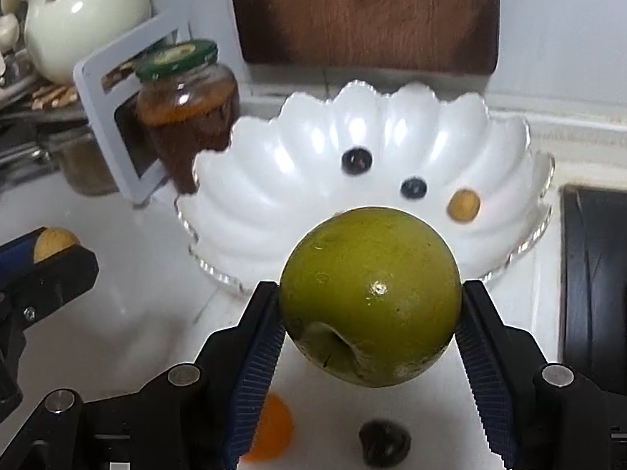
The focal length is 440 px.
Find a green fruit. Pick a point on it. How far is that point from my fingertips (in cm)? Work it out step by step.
Where the fingertips would meet: pixel (372, 293), depth: about 12.9 cm
Green fruit: pixel (369, 288), depth: about 9.8 cm
Ahead = object depth - fingertip depth = 9.8 - 12.9 = -3.1 cm
Right of the fingertips: about -0.1 cm
Down from the fingertips: about -1.0 cm
Distance = sqrt(ahead^2 + right^2 + down^2) = sqrt((-3.1)^2 + (-0.1)^2 + (-1.0)^2) = 3.3 cm
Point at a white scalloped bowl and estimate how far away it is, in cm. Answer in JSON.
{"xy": [277, 181], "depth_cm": 40.9}
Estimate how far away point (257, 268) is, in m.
0.322
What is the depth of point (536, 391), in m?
0.073
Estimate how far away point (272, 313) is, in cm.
10.6
